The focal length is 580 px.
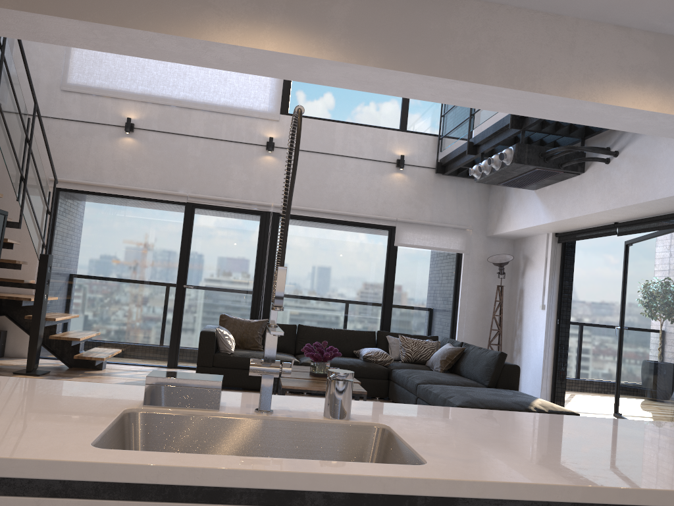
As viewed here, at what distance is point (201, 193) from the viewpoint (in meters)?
7.24

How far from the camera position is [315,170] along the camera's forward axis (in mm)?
7479

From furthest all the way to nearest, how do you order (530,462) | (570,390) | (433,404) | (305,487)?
(570,390), (433,404), (530,462), (305,487)

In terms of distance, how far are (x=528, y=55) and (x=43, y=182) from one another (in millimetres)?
4846

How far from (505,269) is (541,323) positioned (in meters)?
1.12

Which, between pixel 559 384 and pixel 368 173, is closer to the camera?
pixel 559 384

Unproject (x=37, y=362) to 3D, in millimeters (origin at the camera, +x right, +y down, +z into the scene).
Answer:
(-3014, 1005, 5867)

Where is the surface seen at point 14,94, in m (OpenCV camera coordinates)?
(-2.72, -1.41, 4.92)

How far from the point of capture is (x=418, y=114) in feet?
25.6

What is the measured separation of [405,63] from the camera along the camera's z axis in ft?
9.79

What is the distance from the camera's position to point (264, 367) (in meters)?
1.61

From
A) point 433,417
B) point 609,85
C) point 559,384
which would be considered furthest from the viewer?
point 559,384

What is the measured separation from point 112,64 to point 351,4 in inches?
203

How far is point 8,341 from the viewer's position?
6810 mm

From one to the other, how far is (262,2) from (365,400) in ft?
9.42

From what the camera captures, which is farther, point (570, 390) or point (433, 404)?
point (570, 390)

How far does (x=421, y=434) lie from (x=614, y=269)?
44.5 m

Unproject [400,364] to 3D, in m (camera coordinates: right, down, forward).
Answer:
(0.70, 1.13, 6.45)

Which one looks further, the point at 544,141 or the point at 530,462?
the point at 544,141

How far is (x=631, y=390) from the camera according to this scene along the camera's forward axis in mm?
6341

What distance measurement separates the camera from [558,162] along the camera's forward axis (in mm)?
5587

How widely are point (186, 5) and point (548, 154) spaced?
3.76 m

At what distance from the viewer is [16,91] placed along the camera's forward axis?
500 centimetres
